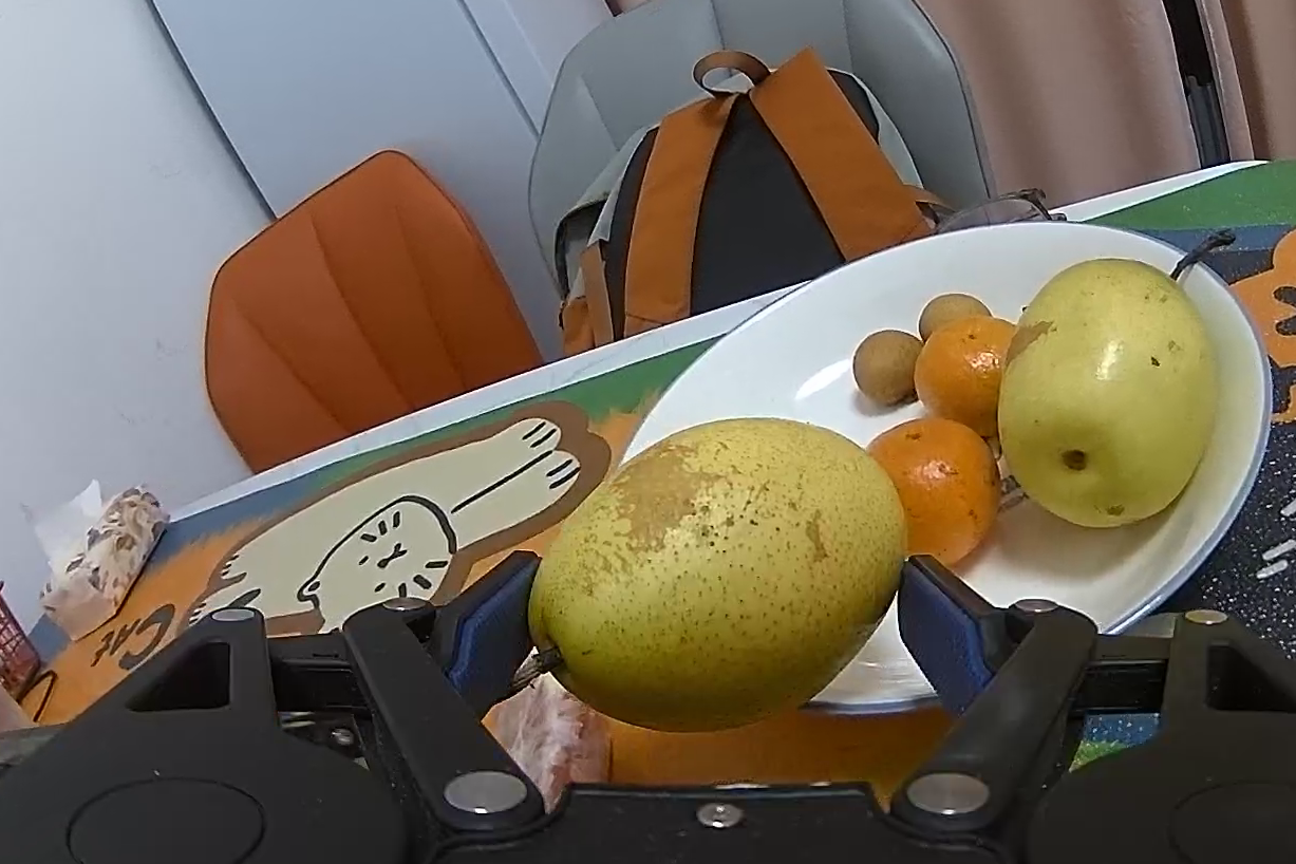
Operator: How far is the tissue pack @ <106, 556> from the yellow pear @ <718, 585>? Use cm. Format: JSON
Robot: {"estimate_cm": 66.1}
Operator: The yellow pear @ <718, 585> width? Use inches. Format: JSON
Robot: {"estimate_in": 2.5}
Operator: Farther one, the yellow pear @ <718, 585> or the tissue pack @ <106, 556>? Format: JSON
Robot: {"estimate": "tissue pack"}
